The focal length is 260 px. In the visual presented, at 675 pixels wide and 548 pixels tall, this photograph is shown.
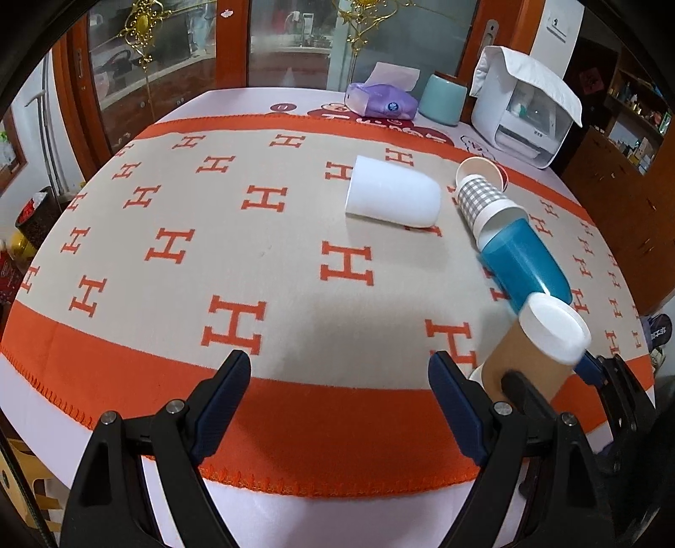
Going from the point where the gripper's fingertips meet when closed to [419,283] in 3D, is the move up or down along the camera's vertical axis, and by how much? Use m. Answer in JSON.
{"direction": "up", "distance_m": 0.037}

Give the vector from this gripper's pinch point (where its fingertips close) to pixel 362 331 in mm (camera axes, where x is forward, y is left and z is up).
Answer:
(64, -20, 1)

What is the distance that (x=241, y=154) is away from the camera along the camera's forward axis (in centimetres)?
31.4

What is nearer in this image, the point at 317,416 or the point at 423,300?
the point at 317,416

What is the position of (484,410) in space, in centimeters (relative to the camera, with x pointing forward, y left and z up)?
(6.7, -4.8, -4.1)

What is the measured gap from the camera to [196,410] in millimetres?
68

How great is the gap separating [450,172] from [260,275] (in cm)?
34.2

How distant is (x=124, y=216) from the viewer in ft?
0.75

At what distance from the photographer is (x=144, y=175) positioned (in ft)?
0.91

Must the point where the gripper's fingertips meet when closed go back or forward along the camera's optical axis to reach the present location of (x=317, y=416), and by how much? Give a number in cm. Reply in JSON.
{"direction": "forward", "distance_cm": 2.5}

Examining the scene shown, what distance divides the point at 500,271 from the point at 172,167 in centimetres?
43.0

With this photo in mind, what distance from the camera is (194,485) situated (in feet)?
0.13

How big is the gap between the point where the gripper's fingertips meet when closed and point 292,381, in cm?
5.5

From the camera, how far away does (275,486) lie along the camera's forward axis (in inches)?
4.89

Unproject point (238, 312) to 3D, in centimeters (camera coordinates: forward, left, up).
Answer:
(18.9, 7.5, -2.0)

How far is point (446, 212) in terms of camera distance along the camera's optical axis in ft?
0.97

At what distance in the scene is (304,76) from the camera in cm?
56.1

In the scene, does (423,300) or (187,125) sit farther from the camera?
(187,125)

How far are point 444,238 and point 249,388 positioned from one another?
0.24 metres

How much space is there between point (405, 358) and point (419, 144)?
1.303 ft

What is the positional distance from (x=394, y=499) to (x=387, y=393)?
80 millimetres

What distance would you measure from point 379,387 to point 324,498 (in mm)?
87

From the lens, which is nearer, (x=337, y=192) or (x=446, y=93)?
(x=337, y=192)

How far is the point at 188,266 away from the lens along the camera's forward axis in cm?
20.5

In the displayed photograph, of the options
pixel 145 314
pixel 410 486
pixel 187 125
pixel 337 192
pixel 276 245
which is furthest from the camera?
pixel 187 125

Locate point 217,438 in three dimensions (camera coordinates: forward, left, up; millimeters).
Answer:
(71, 41, -52)

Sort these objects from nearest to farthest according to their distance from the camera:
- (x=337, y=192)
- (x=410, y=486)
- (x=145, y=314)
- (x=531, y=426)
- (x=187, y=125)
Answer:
(x=531, y=426), (x=410, y=486), (x=145, y=314), (x=337, y=192), (x=187, y=125)
